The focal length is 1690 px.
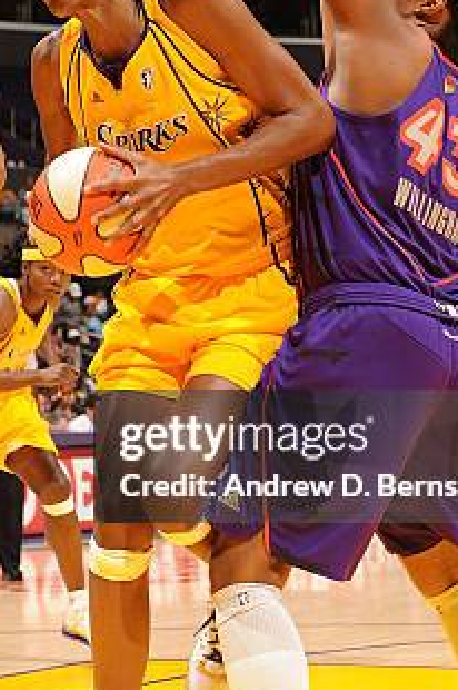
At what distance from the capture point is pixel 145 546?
14.2 feet

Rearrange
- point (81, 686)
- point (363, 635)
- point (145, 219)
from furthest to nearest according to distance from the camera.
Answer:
point (363, 635)
point (81, 686)
point (145, 219)

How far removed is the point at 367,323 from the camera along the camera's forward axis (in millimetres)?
4110

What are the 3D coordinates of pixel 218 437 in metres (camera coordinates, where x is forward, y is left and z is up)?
(4.14, 0.02, -0.22)

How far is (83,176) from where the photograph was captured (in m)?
3.94

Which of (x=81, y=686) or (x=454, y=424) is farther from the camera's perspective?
(x=81, y=686)

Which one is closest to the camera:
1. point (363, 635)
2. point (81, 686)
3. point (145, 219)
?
point (145, 219)

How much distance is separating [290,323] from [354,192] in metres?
0.42

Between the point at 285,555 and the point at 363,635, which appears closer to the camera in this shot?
the point at 285,555

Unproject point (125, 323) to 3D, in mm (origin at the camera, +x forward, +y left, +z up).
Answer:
(4393, 269, 55)

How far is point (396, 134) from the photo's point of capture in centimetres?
422

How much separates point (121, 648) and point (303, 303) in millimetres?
986

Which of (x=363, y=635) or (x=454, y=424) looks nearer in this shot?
(x=454, y=424)

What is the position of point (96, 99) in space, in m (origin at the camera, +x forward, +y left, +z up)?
(4.43, 0.35, 0.65)

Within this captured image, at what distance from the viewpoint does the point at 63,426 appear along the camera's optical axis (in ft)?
55.9

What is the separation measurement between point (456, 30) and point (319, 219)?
2.47ft

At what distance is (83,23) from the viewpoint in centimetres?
443

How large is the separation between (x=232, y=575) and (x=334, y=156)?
1.07 metres

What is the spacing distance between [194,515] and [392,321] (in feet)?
2.21

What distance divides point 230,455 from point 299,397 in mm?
223

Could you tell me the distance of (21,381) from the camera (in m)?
8.26

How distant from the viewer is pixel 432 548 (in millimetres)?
4542

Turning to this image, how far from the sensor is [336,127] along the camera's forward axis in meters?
4.24
